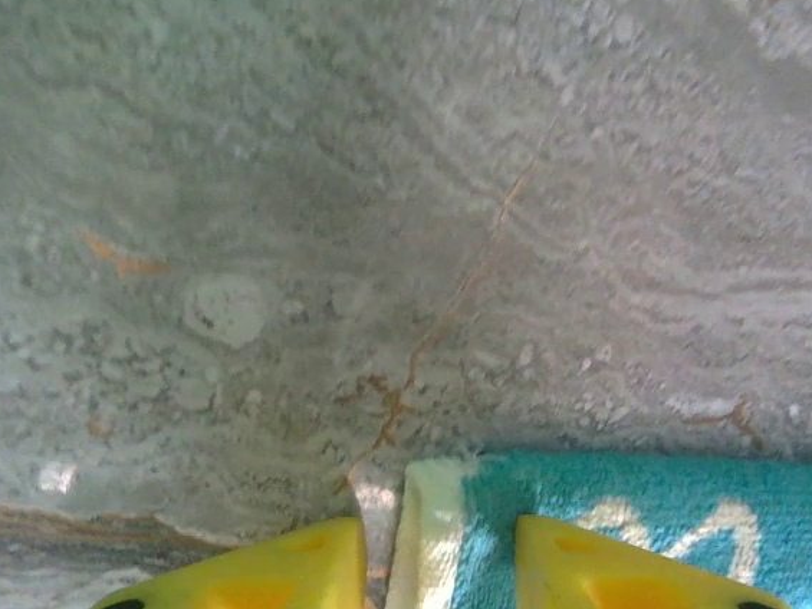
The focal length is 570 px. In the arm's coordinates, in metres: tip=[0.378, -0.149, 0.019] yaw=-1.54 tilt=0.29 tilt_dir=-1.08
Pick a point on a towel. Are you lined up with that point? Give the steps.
Towel: pixel (789, 529)
Where the gripper would land: (438, 547)
Error right in the image ≈ 0.065 m
Error up in the image ≈ -0.005 m, after correcting for the viewing angle (in raw pixels, the point is above the landing spot)
Image right, in the arm's axes = (cos(yaw), sin(yaw)) = (cos(-1.54), sin(-1.54)) = (0.031, -1.000)
Image up, in the arm's axes = (-sin(yaw), cos(yaw)) = (1.000, 0.031)
Move = error right * image right + error up * image up = 0.065 * (0.031, -1.000) + (-0.005) * (1.000, 0.031) = (-0.003, -0.065) m
New position = tip + move = (0.378, -0.149) + (-0.003, -0.065) = (0.375, -0.214) m
Distance to move = sqrt((-0.003)^2 + (-0.065)^2) = 0.065 m
Lined up (within 0.02 m)? 0.065 >= 0.02, so no
